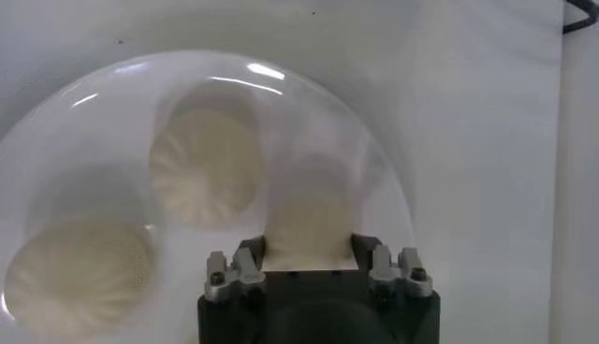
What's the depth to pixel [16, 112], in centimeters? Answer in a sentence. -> In camera coordinates, pixel [16, 112] has a depth of 21.9cm.
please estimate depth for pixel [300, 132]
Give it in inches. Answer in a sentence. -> Pixel [300, 132] lies at roughly 9.2in from the camera.
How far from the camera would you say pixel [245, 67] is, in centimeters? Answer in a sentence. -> The z-distance from the camera to pixel [245, 67] is 22.5cm.
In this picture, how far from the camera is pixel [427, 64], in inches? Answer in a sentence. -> Pixel [427, 64] has a depth from the camera of 10.6in.
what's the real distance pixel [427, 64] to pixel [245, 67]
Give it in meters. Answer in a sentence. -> Between pixel [427, 64] and pixel [245, 67], the distance is 0.157m.
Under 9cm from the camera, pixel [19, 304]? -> no
